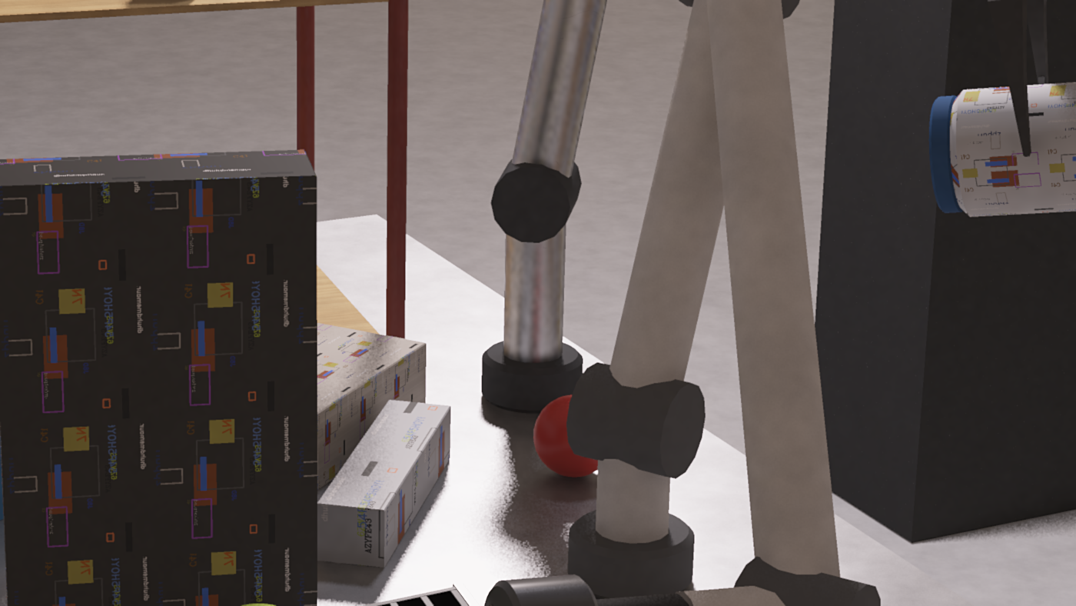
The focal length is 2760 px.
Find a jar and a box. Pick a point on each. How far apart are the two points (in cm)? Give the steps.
Jar: at (994, 153), depth ≈ 190.5 cm
Box: at (383, 484), depth ≈ 178.6 cm
Difference across the image ≈ 46.9 cm
Depth difference = 190.5 - 178.6 = 11.9 cm
Distance = √(difference across the image² + depth difference²) = √(46.9² + 11.9²) = 48.4 cm
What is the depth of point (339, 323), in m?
2.183
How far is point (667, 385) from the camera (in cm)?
169.2
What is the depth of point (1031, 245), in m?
3.730
